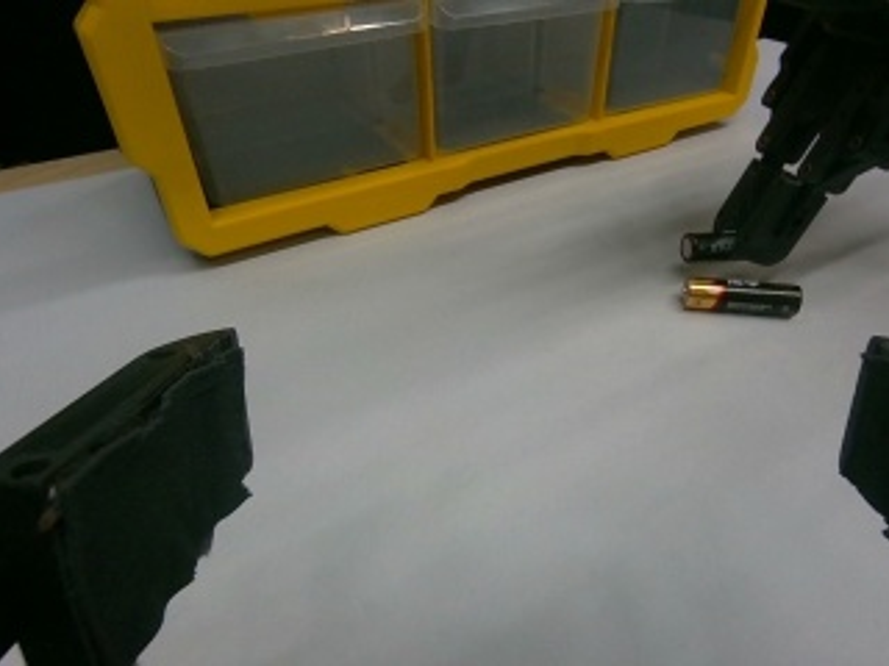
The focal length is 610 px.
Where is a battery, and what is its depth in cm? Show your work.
Location: (715, 295)
Edges: (684, 292), (800, 301)
Apparent size = √((800 − 684)² + (301 − 292)²) = 116 px
Physical size ≈ 5.1 cm
Distance = focal length × physical size ÷ apparent size = 610 × 5.1 ÷ 116 = 26.8 cm
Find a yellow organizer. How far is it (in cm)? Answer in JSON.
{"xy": [309, 112], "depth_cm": 28.5}
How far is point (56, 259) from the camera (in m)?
0.300
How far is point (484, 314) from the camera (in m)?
0.270
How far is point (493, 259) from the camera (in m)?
0.306
